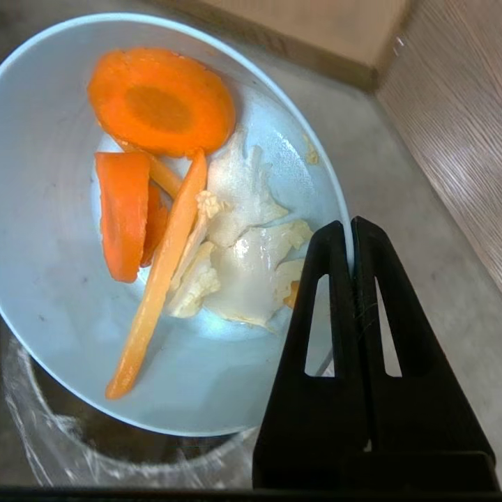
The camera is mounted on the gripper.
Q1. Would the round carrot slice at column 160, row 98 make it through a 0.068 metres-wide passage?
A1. Yes.

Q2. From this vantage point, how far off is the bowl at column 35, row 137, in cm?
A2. Roughly 13.8 centimetres from the viewpoint.

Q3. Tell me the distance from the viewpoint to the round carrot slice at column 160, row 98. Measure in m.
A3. I'd say 0.131 metres.

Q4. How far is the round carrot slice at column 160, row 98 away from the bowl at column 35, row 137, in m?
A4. I get 0.043 metres.

